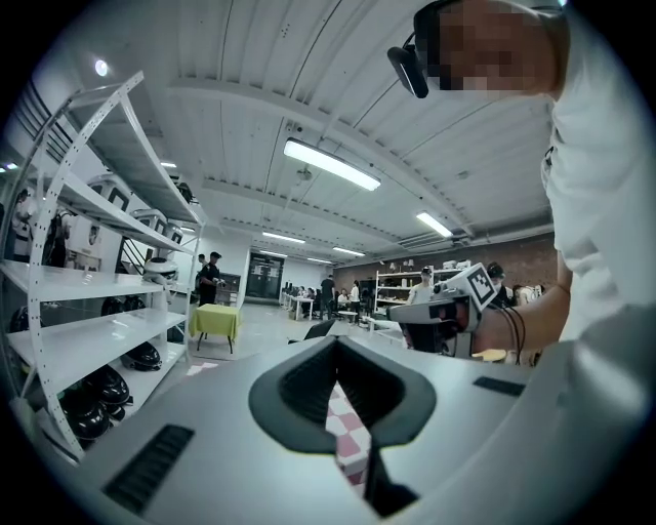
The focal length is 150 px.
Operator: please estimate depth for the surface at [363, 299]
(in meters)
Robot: Approximately 4.95 metres.
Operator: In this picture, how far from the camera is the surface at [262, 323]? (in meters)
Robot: Approximately 3.93 metres.
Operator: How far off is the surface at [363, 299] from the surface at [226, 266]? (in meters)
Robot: Approximately 4.55 metres.
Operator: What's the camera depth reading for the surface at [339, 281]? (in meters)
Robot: Approximately 5.45 metres.
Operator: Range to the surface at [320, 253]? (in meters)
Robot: Approximately 5.06 metres.
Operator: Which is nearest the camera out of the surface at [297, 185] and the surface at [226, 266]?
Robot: The surface at [297, 185].
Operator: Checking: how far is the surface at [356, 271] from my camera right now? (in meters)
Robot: Approximately 5.29 metres.
